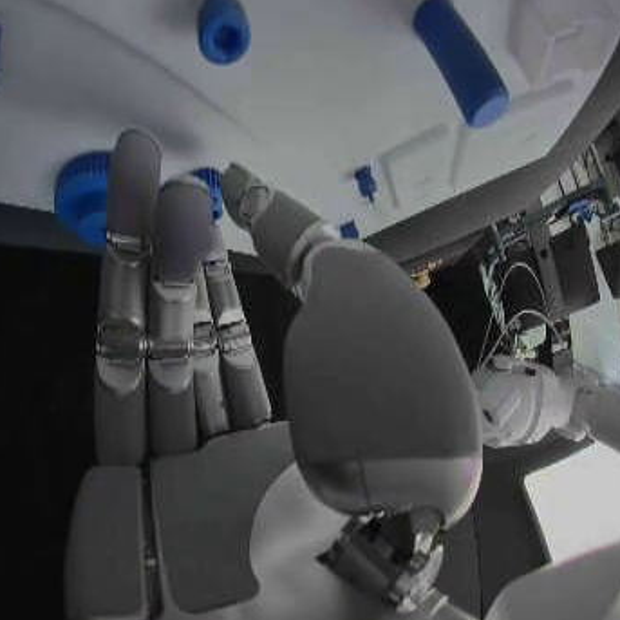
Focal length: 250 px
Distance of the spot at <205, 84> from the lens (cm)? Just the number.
6.4
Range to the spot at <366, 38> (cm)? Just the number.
6.6
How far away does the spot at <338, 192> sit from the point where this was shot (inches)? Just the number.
7.5
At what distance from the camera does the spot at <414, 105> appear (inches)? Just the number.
4.4
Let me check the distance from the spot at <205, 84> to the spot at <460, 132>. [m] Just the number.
0.173
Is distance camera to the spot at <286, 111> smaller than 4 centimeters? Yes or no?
No
